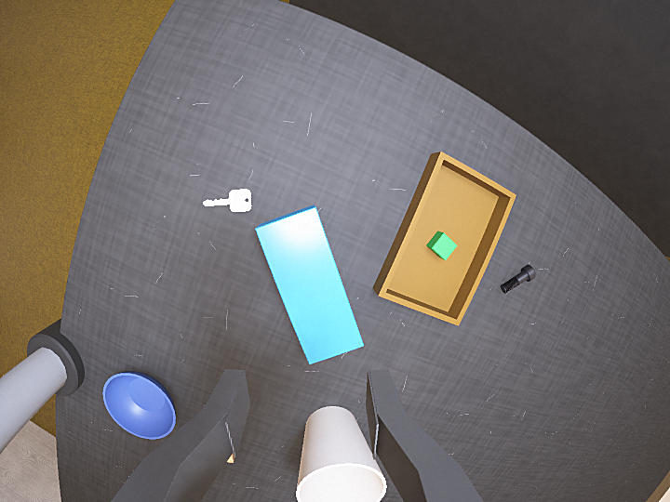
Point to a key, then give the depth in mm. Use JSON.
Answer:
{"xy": [234, 201], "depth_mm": 326}

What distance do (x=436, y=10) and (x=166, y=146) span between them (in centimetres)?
55.7

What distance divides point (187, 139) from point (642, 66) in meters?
0.671

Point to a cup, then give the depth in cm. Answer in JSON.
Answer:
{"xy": [337, 448], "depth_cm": 29.4}

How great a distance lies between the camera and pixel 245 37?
299 millimetres

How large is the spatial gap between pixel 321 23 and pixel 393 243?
0.242m

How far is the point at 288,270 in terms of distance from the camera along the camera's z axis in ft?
0.993

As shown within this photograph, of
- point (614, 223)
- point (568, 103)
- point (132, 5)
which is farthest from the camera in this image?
point (132, 5)

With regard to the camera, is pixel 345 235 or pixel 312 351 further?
pixel 345 235

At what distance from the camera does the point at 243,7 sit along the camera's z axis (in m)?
0.292

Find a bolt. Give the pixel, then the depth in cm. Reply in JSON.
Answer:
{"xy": [518, 278], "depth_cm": 36.2}

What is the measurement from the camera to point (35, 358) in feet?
0.935

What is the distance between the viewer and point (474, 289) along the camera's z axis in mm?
343

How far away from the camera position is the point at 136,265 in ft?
1.079

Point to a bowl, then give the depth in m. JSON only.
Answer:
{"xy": [140, 404], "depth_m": 0.354}

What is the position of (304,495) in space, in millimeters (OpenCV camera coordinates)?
(-30, 247, 289)

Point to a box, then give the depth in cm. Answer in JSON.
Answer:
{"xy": [310, 284], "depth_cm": 30.7}

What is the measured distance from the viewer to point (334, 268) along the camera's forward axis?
307 mm

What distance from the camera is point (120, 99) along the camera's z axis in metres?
0.820

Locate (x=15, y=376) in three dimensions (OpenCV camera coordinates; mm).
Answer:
(-339, 134, 239)

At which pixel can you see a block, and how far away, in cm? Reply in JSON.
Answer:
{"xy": [441, 245], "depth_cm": 33.7}

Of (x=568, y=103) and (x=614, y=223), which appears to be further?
(x=568, y=103)

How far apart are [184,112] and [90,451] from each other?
1.601 feet
